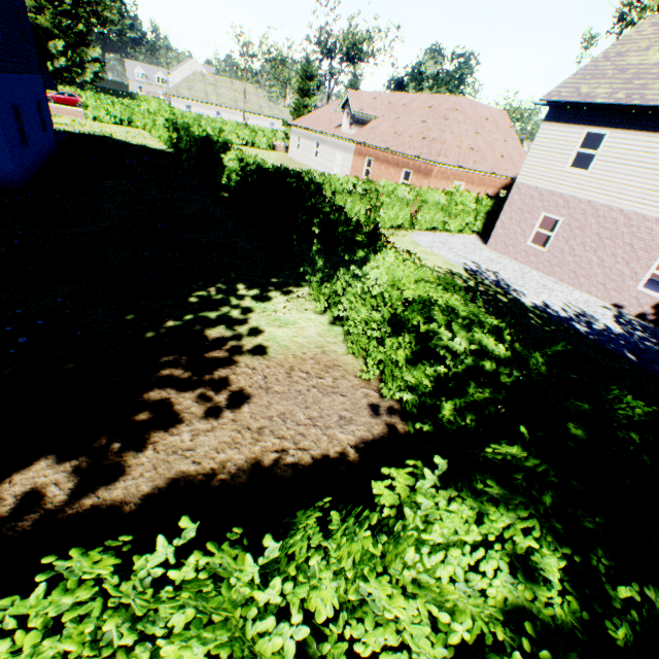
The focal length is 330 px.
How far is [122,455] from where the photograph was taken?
169 inches

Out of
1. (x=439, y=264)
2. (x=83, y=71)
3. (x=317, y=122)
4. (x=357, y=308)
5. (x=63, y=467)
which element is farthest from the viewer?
(x=83, y=71)

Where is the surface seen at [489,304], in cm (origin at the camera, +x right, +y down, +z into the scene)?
(554, -87, 1140)

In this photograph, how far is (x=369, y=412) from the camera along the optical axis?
5.84m

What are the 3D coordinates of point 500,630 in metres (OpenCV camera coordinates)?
(0.87, 1.52, 1.67)

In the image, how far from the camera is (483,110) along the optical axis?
84.7 ft

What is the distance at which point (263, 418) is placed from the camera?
527 cm

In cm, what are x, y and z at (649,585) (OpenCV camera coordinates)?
(194, 156, 200)

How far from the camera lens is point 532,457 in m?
2.50

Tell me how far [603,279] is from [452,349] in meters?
14.3

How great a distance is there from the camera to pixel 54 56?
61.2 m

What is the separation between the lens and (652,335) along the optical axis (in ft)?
38.9

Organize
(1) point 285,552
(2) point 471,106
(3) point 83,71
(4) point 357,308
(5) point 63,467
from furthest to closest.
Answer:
1. (3) point 83,71
2. (2) point 471,106
3. (4) point 357,308
4. (5) point 63,467
5. (1) point 285,552

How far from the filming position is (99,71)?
66000 mm

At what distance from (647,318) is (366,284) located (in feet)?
45.0

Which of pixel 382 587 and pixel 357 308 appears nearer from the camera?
pixel 382 587

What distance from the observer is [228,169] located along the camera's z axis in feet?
53.6

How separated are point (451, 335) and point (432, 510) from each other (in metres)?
2.79

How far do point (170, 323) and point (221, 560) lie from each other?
20.0ft

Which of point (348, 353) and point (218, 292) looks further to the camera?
point (218, 292)

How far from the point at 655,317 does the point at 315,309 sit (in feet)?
44.6

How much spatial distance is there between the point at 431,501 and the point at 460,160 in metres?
24.8

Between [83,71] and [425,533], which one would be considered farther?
[83,71]
